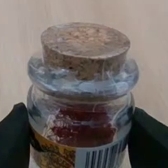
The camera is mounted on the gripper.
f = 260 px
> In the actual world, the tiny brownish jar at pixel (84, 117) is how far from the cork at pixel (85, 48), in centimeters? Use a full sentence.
Going straight from the tiny brownish jar at pixel (84, 117) to the cork at pixel (85, 48) covers 2.2 centimeters.
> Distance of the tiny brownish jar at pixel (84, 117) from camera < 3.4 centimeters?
No
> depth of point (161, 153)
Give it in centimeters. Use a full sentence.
Point (161, 153) has a depth from the camera of 7.8 centimeters.
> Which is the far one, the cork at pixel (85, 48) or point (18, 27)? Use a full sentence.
Of the cork at pixel (85, 48) and point (18, 27), the one with the larger depth is point (18, 27).
